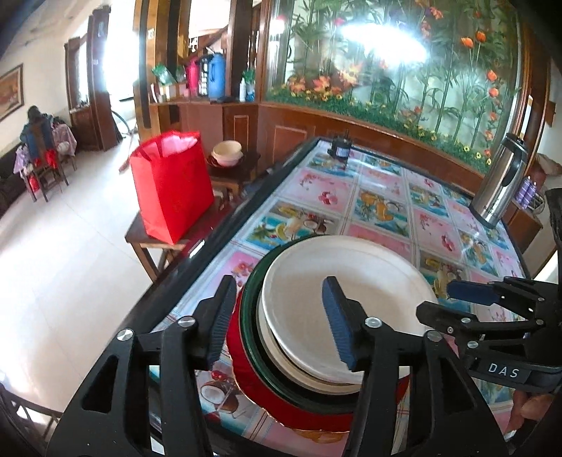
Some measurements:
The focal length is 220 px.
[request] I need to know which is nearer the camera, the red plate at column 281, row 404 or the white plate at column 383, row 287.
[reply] red plate
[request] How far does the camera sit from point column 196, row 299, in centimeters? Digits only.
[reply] 24.4
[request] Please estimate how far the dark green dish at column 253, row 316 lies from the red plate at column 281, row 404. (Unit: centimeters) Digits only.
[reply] 7.8
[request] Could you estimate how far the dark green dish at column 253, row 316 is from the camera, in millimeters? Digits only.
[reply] 156
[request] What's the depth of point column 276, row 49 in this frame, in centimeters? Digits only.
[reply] 105.4
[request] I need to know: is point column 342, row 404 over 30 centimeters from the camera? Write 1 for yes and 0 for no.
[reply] 0
